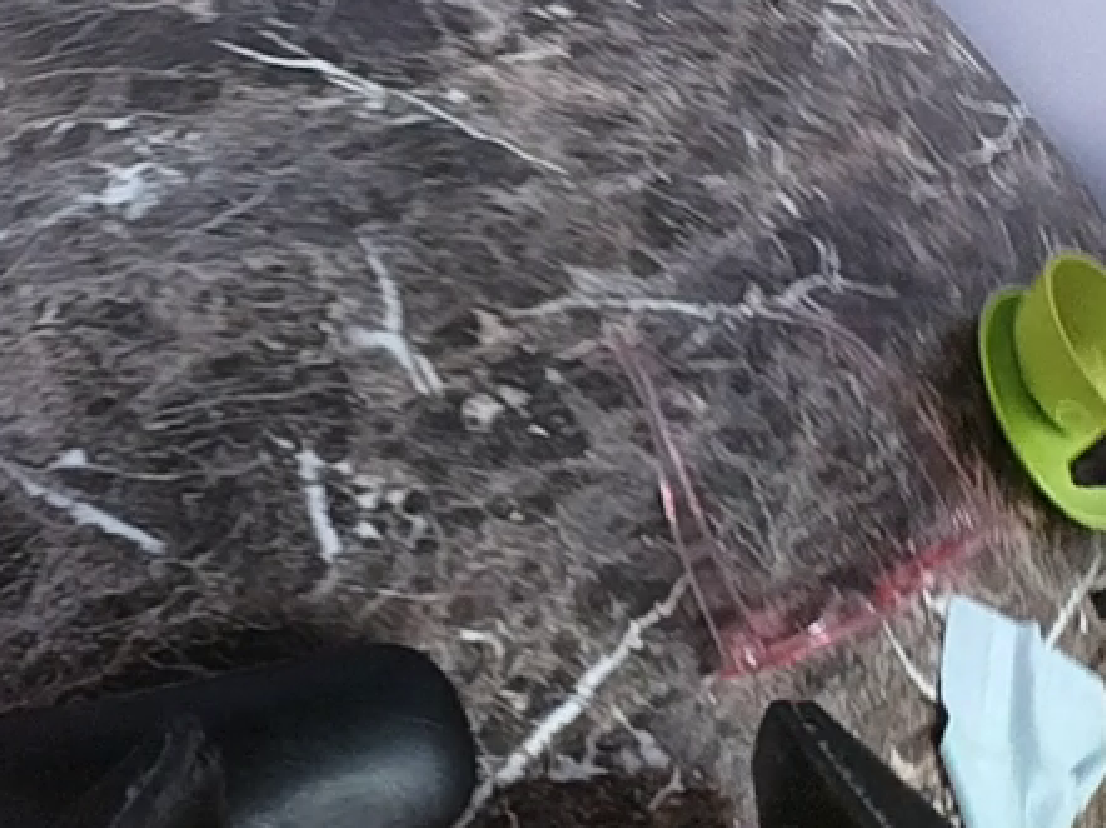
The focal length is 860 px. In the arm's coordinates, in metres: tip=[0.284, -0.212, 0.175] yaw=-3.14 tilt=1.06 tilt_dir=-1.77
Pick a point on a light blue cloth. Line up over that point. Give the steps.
Light blue cloth: at (1027, 749)
Where the gripper would land: (322, 791)
Offset right in the picture ~ 0.309 m
Offset up in the picture ~ -0.005 m, after correcting for the viewing angle (in raw pixels, the point is above the landing spot)
Picture right, in the arm's axes = (cos(yaw), sin(yaw)) = (cos(-3.14), sin(-3.14)) = (-1.000, -0.002)
Picture up, in the arm's axes = (-sin(yaw), cos(yaw)) = (0.002, -1.000)
Move = offset right * picture right + offset up * picture up = 0.309 * (-1.000, -0.002) + (-0.005) * (0.002, -1.000) = (-0.309, 0.004) m
New position = tip + move = (0.284, -0.212) + (-0.309, 0.004) = (-0.025, -0.208) m
Length of the move = sqrt((-0.309)**2 + 0.004**2) = 0.309 m
Lined up to begin with (within 0.02 m)? 0.309 >= 0.02, so no
